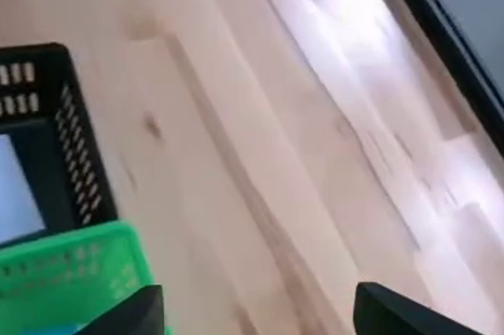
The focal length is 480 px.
How far should the hand move laterally to line up with the white card @ <2, 211>?
Answer:
132 millimeters to the left.
